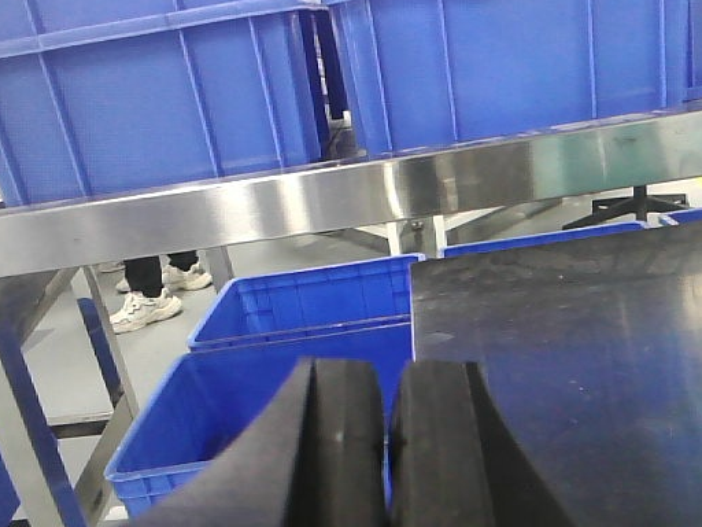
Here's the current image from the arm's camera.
Prompt: Please report the distance between the lens and the surface at x=255, y=128.
Response: About 0.646 meters

Prompt: Distance of the surface at x=255, y=128 relative to the surface at x=573, y=375?
Response: About 0.380 meters

Prompt: Based on this photo, what's the distance between the surface at x=612, y=89 and the surface at x=62, y=212?
Response: About 0.524 meters

Prompt: Of the surface at x=573, y=375 and the surface at x=614, y=243, which one is farther from the camera?
Response: The surface at x=614, y=243

Prompt: What's the camera depth reading for the surface at x=612, y=89?
Response: About 0.635 meters

